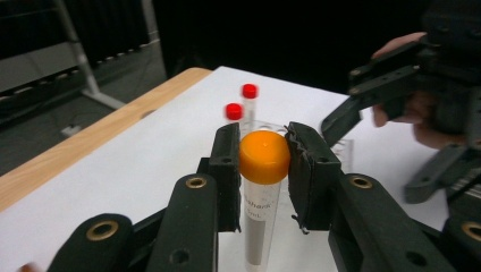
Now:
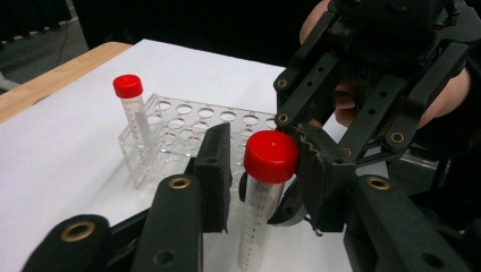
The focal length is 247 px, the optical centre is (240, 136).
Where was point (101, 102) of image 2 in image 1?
[191, 118]
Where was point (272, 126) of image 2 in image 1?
[338, 149]
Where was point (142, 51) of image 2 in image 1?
[220, 77]
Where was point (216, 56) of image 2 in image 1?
[283, 83]
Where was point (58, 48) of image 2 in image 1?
[138, 67]
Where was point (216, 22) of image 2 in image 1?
[279, 48]
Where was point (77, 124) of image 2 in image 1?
[175, 134]
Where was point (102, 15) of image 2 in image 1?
[179, 41]
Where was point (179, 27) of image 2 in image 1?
[244, 52]
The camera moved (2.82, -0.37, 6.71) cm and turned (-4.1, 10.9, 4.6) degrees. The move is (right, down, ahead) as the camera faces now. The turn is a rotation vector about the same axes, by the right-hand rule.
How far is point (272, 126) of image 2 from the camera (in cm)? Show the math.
In image 1: (338, 149)
Lens distortion: small
Corrected for the turn = (338, 149) rotated by (4.1, -10.9, -4.6) degrees = (287, 125)
Disparity in x = 287 - 272 = 15 px
Pixels from centre = 287 - 240 = 47 px
Depth = (focal length × move right - pixels from centre × move ahead) / disparity = (247 × 2.82 - 47 × 6.71) / 15 = (696.54 - 315.37) / 15 = 381.17 / 15 = 25.4 cm
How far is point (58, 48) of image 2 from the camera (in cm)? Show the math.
In image 1: (138, 67)
Lens distortion: small
Corrected for the turn = (138, 67) rotated by (4.1, -10.9, -4.6) degrees = (67, 50)
Disparity in x = 67 - 58 = 9 px, too small to triangulate
Depth by eye ≈ 183.1 cm
